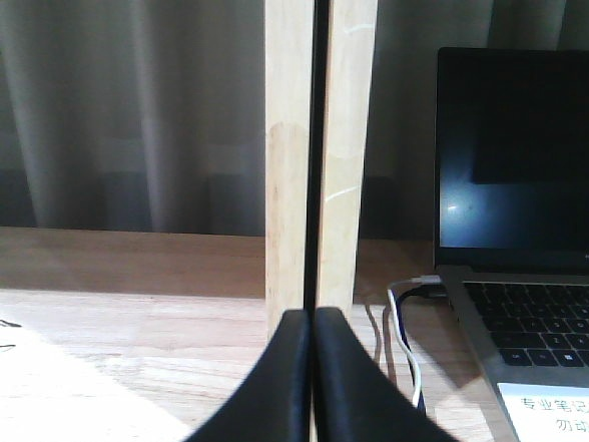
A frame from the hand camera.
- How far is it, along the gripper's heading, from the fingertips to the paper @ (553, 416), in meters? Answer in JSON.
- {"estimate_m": 0.138}
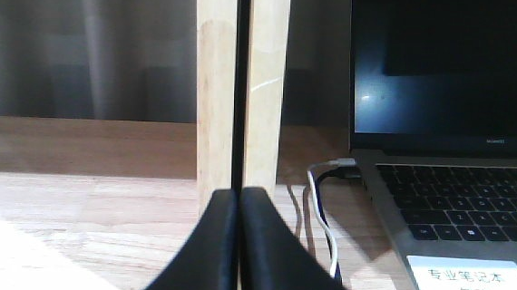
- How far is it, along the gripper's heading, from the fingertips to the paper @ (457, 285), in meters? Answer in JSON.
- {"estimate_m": 0.138}
